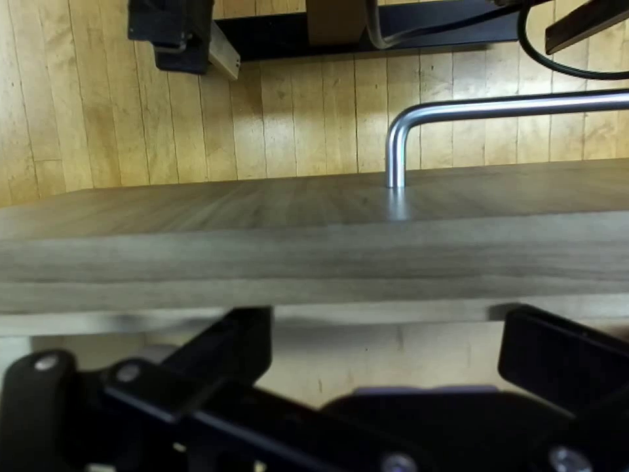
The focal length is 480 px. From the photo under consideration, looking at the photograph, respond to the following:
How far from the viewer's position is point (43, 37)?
2.825 feet

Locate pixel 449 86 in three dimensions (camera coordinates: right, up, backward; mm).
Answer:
(242, 270, -879)

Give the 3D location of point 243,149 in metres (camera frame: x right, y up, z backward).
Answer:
(-0.136, 0.165, -0.901)

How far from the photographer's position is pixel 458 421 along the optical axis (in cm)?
8.9

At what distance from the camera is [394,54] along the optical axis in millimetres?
867

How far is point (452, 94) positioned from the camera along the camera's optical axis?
2.892 feet

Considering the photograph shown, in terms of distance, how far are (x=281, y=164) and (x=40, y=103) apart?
480 millimetres

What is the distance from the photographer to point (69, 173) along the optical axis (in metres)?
0.91

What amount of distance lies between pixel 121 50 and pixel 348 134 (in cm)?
45.2

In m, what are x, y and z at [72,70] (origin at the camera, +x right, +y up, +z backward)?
(-0.459, 0.314, -0.873)

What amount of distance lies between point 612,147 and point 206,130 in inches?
29.24

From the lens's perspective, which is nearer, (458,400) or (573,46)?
(458,400)

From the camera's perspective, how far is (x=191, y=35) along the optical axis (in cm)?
19.4

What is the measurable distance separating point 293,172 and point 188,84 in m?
0.26

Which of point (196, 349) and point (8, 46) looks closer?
point (196, 349)

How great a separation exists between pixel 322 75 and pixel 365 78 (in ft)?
0.26

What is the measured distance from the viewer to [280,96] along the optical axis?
34.70 inches

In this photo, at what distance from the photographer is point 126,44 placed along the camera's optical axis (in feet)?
2.83

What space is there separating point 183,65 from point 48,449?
0.573 ft

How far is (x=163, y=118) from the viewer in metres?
0.89
